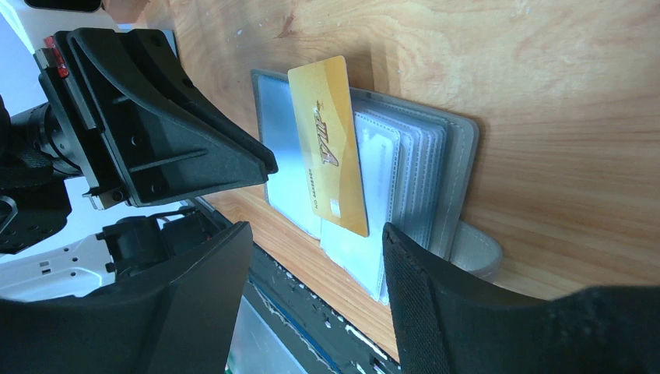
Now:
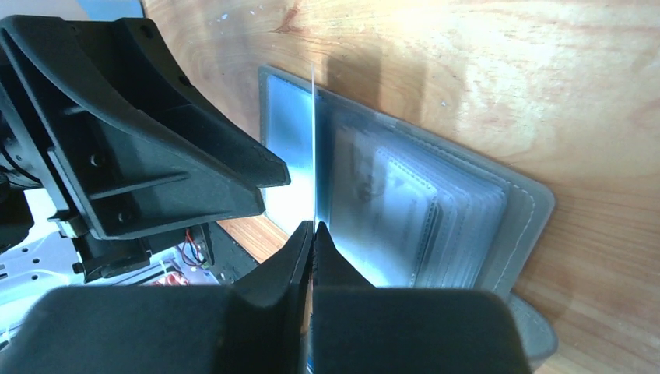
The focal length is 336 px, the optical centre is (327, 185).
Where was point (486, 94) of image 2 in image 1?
[426, 57]
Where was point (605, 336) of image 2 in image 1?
[527, 239]
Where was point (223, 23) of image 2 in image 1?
[238, 38]
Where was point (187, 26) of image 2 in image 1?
[209, 46]
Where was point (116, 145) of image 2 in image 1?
[149, 124]
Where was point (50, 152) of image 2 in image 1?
[102, 133]
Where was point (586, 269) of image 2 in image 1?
[507, 184]
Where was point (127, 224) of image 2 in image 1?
[158, 193]
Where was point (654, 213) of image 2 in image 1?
[539, 125]
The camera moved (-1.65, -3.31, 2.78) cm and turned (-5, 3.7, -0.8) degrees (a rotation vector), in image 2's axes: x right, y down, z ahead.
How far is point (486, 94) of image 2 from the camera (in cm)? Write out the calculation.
Same point in image 1: (426, 57)
Lens distortion: small
Corrected for the turn = (426, 57) rotated by (5, -3.7, 0.8) degrees = (408, 26)
Shift in x = 408 - 486 = -78 px
Pixels from centre = 408 - 327 = 81 px
Depth = (focal length × move right - pixels from centre × move ahead) / shift = (336 × (-1.65) - 81 × 2.78) / (-78) = (-554.4 - 225.18) / (-78) = -779.58 / (-78) = 10.0 cm
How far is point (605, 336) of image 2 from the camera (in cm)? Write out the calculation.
Same point in image 1: (527, 239)
Lens distortion: small
Corrected for the turn = (527, 239) rotated by (5, -3.7, 0.8) degrees = (496, 210)
Shift in y = 210 - 336 = -126 px
Pixels from centre = 210 - 185 = 25 px
Depth = (focal length × move down - pixels from centre × move ahead) / shift = (336 × (-3.31) - 25 × 2.78) / (-126) = (-1112.16 - 69.5) / (-126) = -1181.66 / (-126) = 9.4 cm
